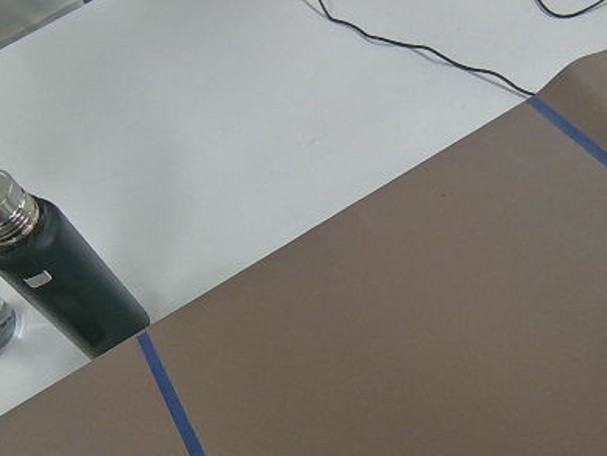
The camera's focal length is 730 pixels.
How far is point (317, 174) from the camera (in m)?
0.804
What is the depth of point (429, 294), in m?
0.566
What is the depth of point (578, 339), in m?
0.519
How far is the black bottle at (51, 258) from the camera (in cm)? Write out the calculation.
Physical size ~ 6.6 cm
Endpoints: (19, 292), (77, 233)
Size in pixels = sqrt((77 - 19)**2 + (292 - 233)**2) = 83 px
Depth = focal length * physical size / size in pixels = 730 * 6.6 / 83 = 58.0 cm
